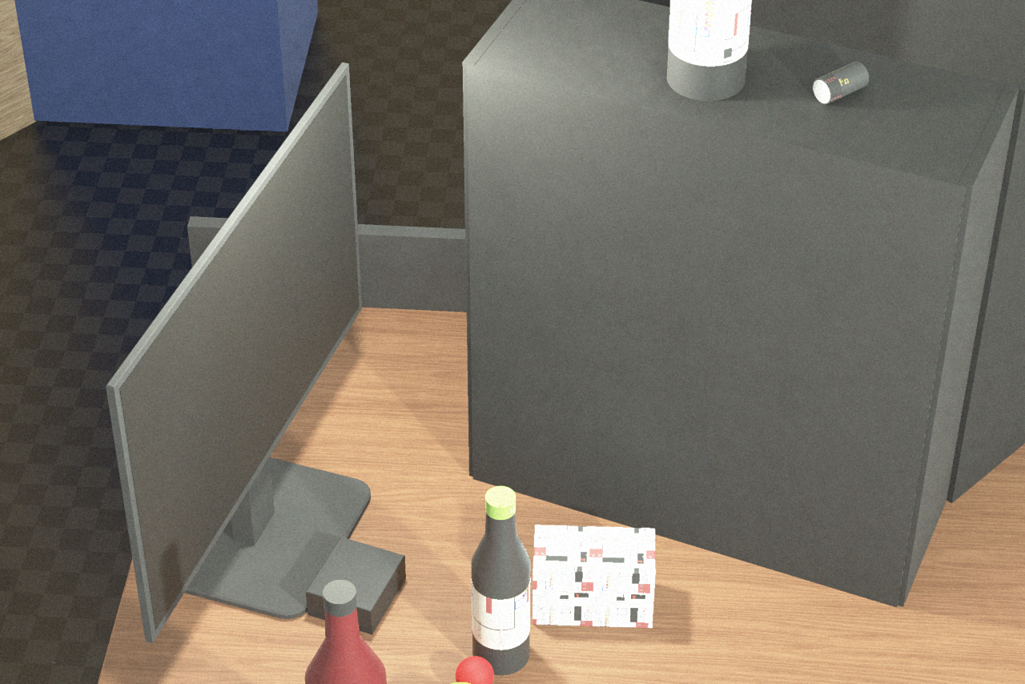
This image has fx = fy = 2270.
Pixel (967, 278) has a depth from the camera of 221 cm.
The distance separating the box at (367, 576) and pixel (967, 278) is roughly 71 cm.
Looking through the camera, the monitor at (246, 389) is about 234 cm away.
